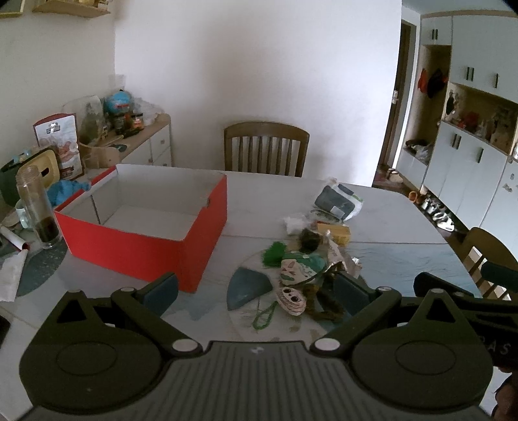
Operator: Find the true width of the grey pouch at 337,202. In inches, please. Just the number.
Robot: 4.0
Operator: Of the open red box at 146,246 and the green tassel at 274,254, which has the smaller depth?
Robot: open red box
Operator: How far apart are the green tassel at 274,254 and the wooden chair at 265,149 in real space, point to point (inches)? Just the number.
Robot: 37.6
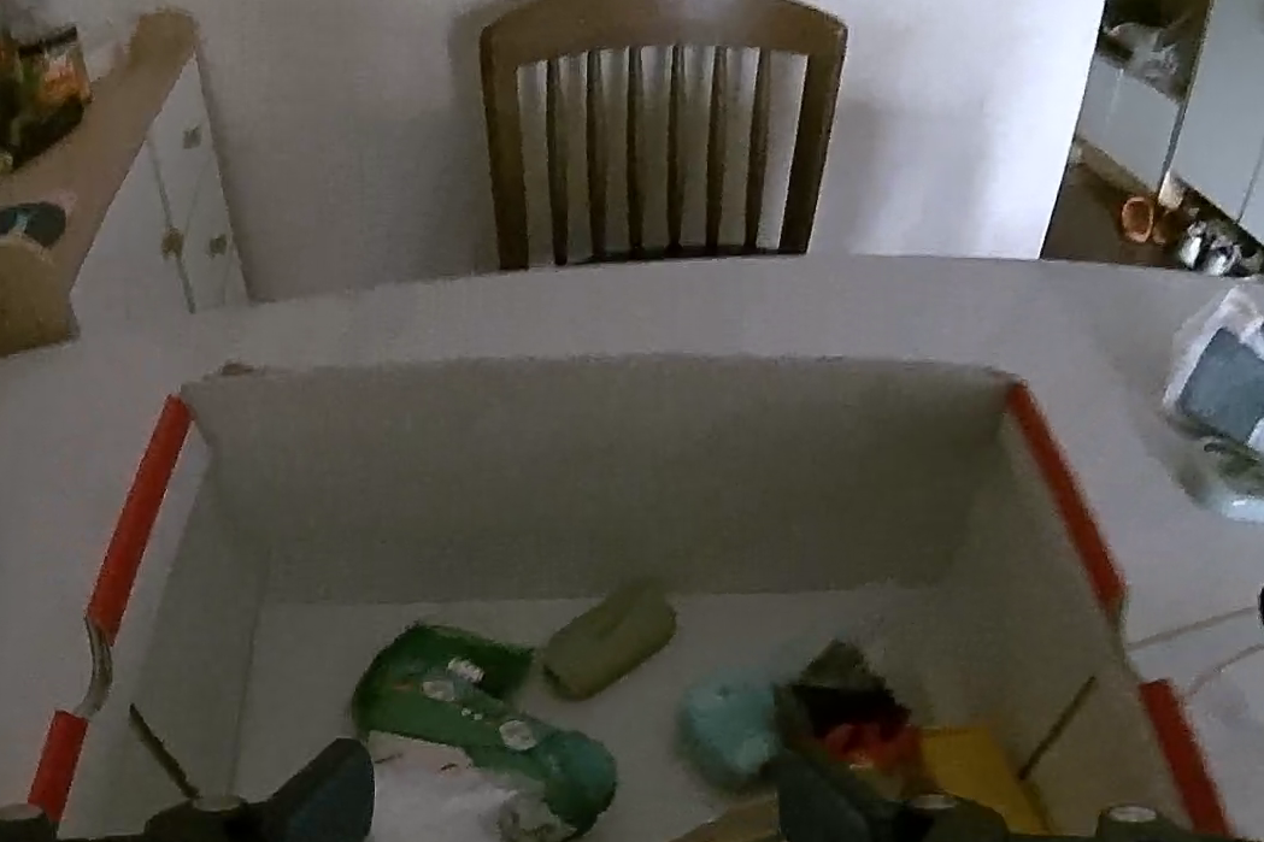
Operator: Find the true width of the olive block at 612,636. In inches, please. Just the number.
Robot: 1.1
Operator: Of the open cardboard box at 588,474 and the white table at 829,317, which has the smaller depth?
Robot: open cardboard box
Operator: How far apart are the wooden chair at 660,124 and the olive block at 612,636 in real space, point to point (inches)? Just the number.
Robot: 35.3
